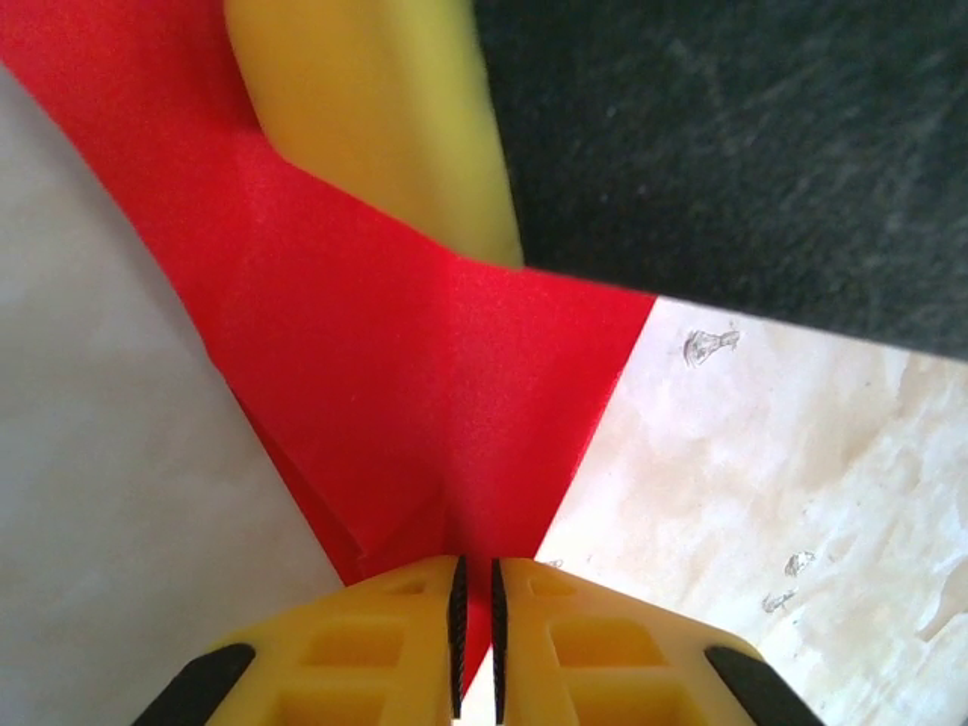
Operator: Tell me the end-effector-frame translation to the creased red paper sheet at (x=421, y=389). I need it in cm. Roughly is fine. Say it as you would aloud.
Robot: Left: one centimetre, up: three centimetres and forward: one centimetre.
